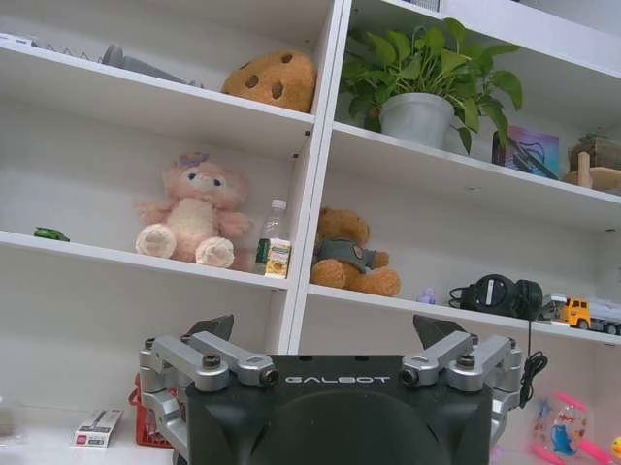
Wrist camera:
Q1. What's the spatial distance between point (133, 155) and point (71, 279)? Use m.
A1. 0.324 metres

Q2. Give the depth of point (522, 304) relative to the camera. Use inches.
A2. 33.2 inches

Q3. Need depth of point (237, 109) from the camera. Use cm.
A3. 76.8 centimetres

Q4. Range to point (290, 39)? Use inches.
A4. 40.7 inches

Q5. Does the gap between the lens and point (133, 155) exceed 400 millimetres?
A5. Yes

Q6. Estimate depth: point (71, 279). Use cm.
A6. 85.7 centimetres

